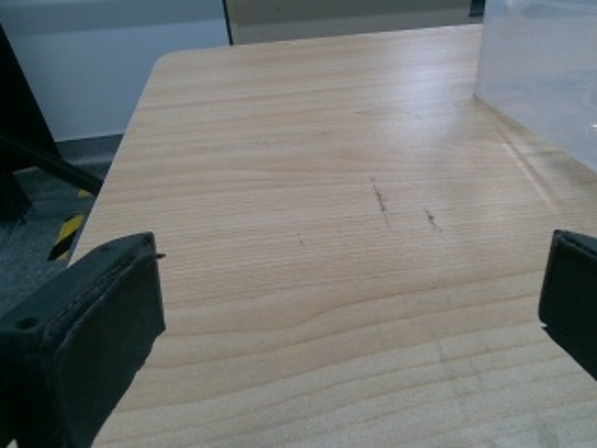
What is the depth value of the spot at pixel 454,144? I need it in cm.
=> 33.5 cm.
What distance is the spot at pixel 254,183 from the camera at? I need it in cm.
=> 31.1 cm.
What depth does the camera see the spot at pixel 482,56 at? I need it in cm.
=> 37.2 cm.
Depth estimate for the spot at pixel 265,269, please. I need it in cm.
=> 24.2 cm.
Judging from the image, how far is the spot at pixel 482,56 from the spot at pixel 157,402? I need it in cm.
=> 38.3 cm.
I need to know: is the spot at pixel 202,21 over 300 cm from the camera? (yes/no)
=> No.
